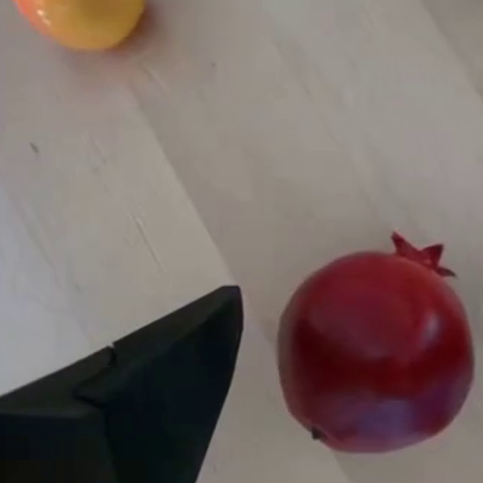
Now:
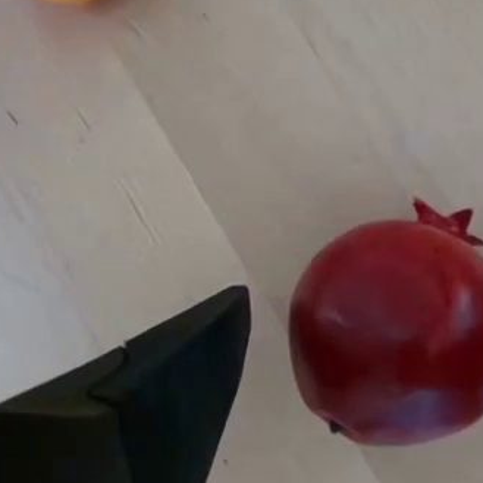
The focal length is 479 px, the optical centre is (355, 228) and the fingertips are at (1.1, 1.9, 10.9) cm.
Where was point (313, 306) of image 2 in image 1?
[300, 326]
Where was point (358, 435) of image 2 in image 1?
[337, 441]
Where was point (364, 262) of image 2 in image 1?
[347, 288]
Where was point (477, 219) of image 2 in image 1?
[448, 253]
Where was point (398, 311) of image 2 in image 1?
[374, 330]
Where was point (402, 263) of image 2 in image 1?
[380, 289]
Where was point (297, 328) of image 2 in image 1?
[285, 346]
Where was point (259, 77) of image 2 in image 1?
[259, 119]
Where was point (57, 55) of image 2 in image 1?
[79, 94]
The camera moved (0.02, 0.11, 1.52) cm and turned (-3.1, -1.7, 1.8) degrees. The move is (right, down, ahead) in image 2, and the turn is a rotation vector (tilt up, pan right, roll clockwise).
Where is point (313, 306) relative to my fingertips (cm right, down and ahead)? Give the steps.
In image 1: (300, 326)
Lens distortion: small
Without the rotation = (300, 326) rotated by (3.1, 1.7, -1.8) degrees = (317, 300)
Disparity in y = 300 - 306 = -6 px, too small to triangulate
Depth ~ 9.3 cm
Right of the camera = (x - centre x) * depth / focal length = (313 - 355) * 9.3 / 479 = -0.8 cm
Down from the camera = (y - centre y) * depth / focal length = (306 - 228) * 9.3 / 479 = 1.5 cm
From the fingertips = (right, down, depth) - fingertips = (-0.8, 1.5, 9.3) - (1.1, 1.9, 10.9) = (-1.9, -0.4, -1.6) cm
Is that point where the fingertips would close? yes
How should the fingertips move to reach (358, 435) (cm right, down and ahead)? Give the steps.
In image 1: (337, 441)
Lens distortion: small
Without the rotation = (337, 441) rotated by (3.1, 1.7, -1.8) degrees = (358, 411)
Disparity in y = 411 - 435 = -24 px
Pixels from centre = 411 - 228 = 183 px
Depth = (focal length * move down - pixels from centre * move ahead) / disparity = (479 * 0.11 - 183 * 1.52) / (-24) = (52.69 - 278.16) / (-24) = -225.47 / (-24) = 9.4 cm
Right of the camera = (x - centre x) * depth / focal length = (358 - 355) * 9.4 / 479 = 0.1 cm
Down from the camera = (y - centre y) * depth / focal length = (435 - 228) * 9.4 / 479 = 4.1 cm
From the fingertips = (right, down, depth) - fingertips = (0.1, 4.1, 9.4) - (1.1, 1.9, 10.9) = (-1.0, 2.2, -1.5) cm
Is that point where the fingertips would close? maybe
